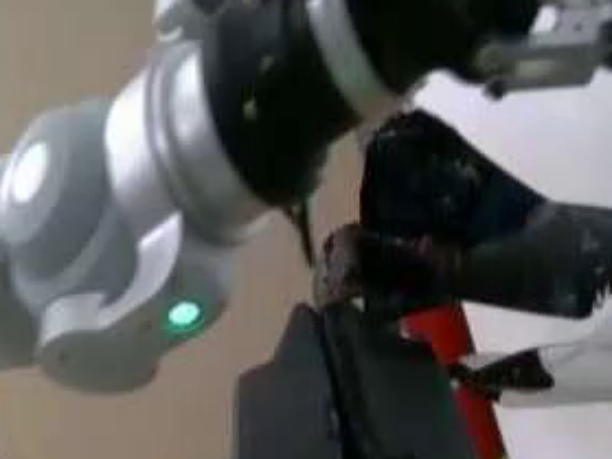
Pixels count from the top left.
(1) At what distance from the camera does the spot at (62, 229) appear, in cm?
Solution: About 31.9 cm
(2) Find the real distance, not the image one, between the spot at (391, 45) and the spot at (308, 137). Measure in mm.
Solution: About 44 mm
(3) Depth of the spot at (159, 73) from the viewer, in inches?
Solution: About 12.1 in
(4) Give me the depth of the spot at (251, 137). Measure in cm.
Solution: About 28.7 cm
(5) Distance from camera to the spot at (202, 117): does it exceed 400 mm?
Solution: No
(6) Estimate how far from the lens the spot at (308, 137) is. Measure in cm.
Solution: About 28.7 cm
